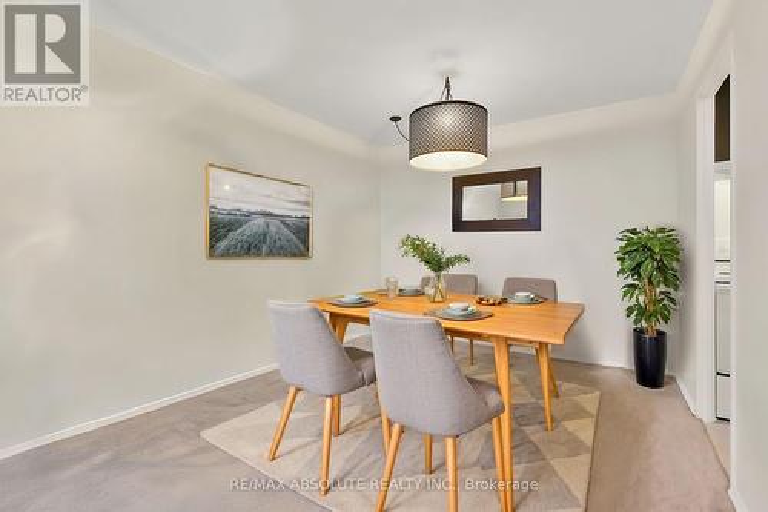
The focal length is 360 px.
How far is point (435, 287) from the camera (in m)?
2.283
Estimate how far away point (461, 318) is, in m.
1.766
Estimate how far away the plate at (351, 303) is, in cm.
219.7
